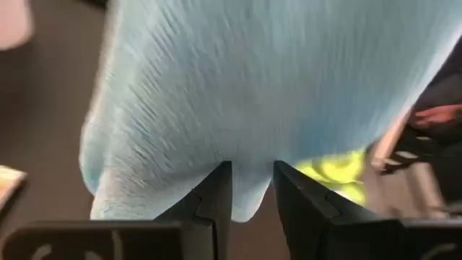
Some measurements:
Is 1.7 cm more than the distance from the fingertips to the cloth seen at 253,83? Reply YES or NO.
NO
